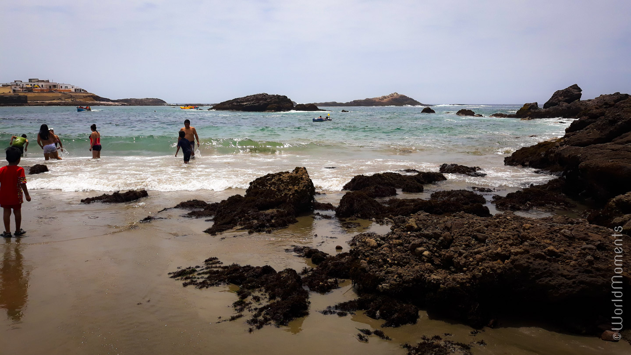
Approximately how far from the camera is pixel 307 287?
3904mm

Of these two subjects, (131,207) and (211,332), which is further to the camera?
(131,207)

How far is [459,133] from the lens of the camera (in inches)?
1166

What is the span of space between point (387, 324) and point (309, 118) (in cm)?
4867

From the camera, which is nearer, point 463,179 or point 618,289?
point 618,289

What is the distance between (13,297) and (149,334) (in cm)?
179

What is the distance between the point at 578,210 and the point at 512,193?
125 cm

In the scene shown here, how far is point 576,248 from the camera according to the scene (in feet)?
11.1

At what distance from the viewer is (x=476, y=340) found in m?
3.00

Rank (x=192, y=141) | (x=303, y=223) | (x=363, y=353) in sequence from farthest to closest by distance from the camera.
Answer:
(x=192, y=141)
(x=303, y=223)
(x=363, y=353)

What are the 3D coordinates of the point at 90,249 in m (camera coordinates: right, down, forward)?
(-3.24, 1.03, 4.99)

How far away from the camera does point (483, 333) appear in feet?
10.1

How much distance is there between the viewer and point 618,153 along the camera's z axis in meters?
6.92

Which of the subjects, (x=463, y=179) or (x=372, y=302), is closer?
(x=372, y=302)

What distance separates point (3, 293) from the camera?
3.72 meters

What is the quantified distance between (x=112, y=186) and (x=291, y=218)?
584cm

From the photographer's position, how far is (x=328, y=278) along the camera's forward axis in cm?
409

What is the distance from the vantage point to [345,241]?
5.34 m

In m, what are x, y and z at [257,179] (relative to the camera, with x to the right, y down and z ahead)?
(-1.29, 0.04, 7.66)

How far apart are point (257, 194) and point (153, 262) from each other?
2.97 m

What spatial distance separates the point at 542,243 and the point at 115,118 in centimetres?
5352

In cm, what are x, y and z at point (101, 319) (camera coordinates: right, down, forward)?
(-204, 135, 330)

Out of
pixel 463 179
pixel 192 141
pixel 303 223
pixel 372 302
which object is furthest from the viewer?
pixel 192 141
